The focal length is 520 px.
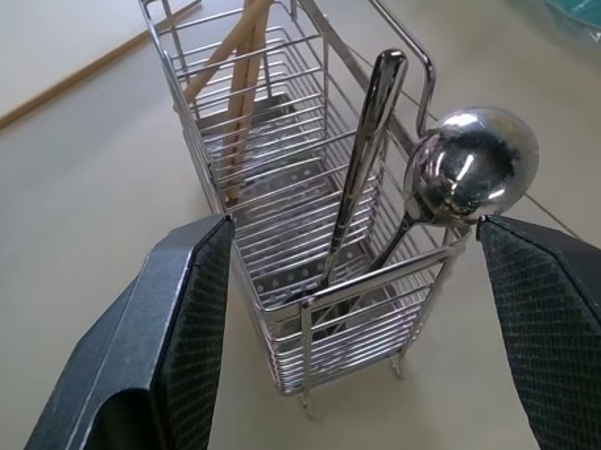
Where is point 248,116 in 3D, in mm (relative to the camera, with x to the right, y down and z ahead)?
(-32, -66, 310)

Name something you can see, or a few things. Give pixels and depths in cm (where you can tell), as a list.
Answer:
- metal spoon (464, 173): 17.9 cm
- darker utensil (365, 158)

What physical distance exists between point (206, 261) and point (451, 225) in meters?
0.125

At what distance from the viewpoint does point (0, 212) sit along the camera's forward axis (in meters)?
0.357

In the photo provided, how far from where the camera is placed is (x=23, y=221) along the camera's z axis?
1.159 ft

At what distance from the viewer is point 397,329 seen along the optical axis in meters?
0.242

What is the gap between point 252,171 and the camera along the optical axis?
35.8cm

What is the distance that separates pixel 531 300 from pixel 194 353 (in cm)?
5.3

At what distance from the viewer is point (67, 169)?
0.376 meters

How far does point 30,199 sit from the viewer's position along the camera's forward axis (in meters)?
0.363

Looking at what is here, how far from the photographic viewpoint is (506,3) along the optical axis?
46.2 cm

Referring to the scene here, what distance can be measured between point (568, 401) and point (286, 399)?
225 millimetres

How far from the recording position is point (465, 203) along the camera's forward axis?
7.05 inches

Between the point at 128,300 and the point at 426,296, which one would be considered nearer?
the point at 128,300

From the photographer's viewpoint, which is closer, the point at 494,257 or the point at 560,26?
the point at 494,257

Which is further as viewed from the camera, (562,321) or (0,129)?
(0,129)

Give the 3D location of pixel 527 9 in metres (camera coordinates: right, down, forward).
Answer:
(0.199, -0.189, 0.448)

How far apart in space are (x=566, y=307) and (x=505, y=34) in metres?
0.435
